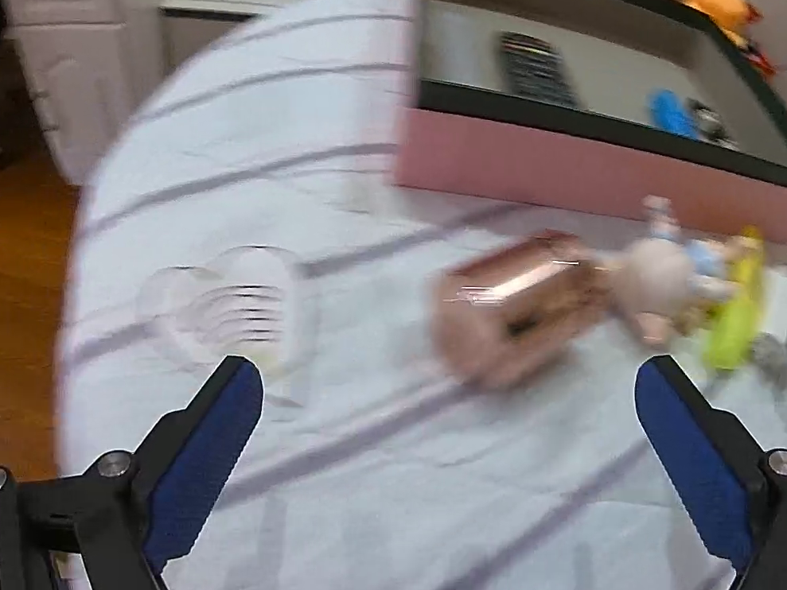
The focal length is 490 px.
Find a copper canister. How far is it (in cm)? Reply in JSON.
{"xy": [511, 308], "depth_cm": 15.3}
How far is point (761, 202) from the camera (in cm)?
24.8
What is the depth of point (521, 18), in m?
0.381
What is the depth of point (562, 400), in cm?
17.7
